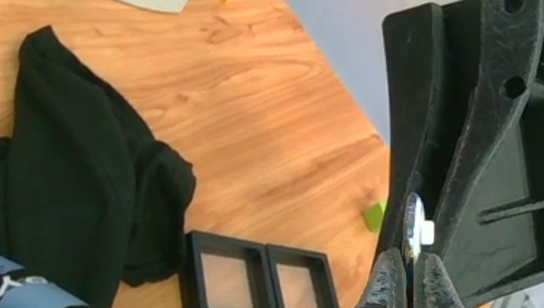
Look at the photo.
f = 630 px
Work out how far the point at 334,103 is from the camera's viewpoint.
Answer: roughly 29.7 inches
Which of the two, the point at 527,301 or the point at 350,300, is further from the camera?
Answer: the point at 527,301
How far back from the lens is the point at 434,208?
Answer: roughly 7.3 inches
How far away from the viewer does the point at 55,176 sit?
Answer: roughly 16.1 inches
Between the point at 334,103 and the point at 527,301, what's the distance?
Answer: roughly 15.1 inches
Depth estimate for the point at 202,285, please.
Answer: roughly 18.1 inches
Let me know the depth of the point at 177,128.
Answer: roughly 22.1 inches
